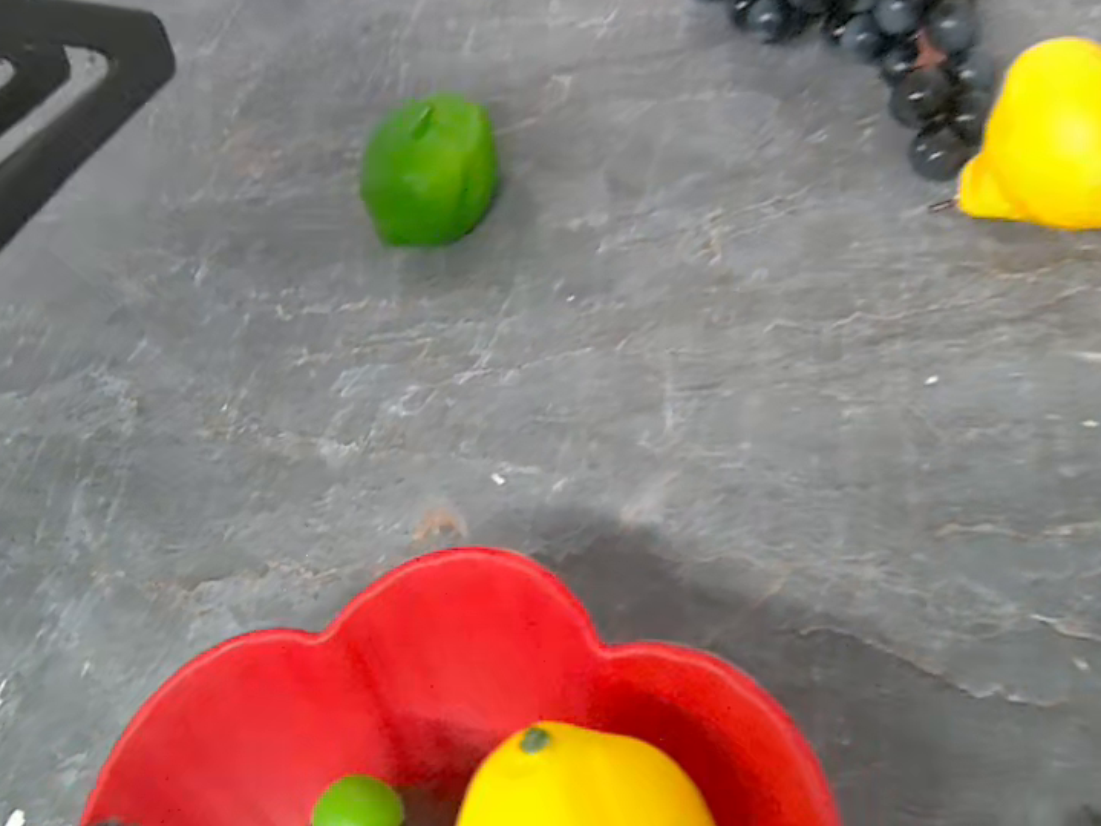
Prompt: Give your best guess for how wide the green lime located at (426, 167) is. Reply in plain English.
Response: About 0.055 m.

Prompt: Of the green lime located at (426, 167) and the red fruit bowl, which is a longer way from the camera? Reply in plain English.
Response: The farther one is the green lime.

Prompt: Quick one: depth of the yellow lemon located at (1069, 161)? Reply in plain English.
Response: The depth is 0.306 m.

Prompt: What's the 3D distance the red fruit bowl located at (467, 653) to the yellow lemon located at (1069, 161)? Reply in plain English.
Response: About 0.222 m, straight-line.

